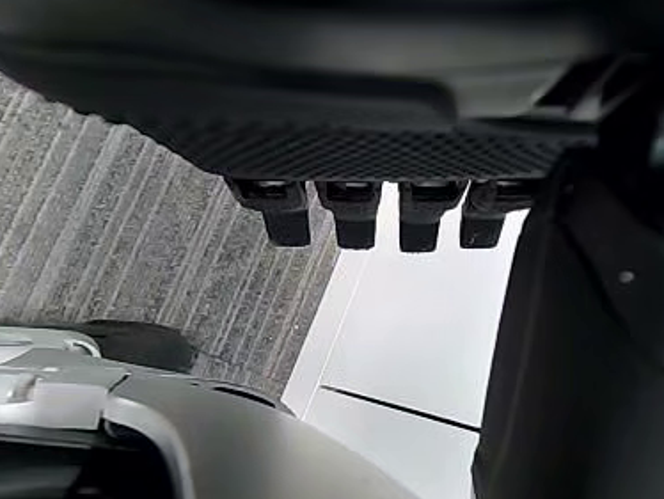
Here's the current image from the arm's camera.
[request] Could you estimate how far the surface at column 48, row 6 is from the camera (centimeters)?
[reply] 5.3
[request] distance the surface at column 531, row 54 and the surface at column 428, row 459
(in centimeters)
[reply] 35.6
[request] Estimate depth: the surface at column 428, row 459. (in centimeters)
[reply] 36.0
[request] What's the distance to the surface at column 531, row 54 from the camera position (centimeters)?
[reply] 5.2
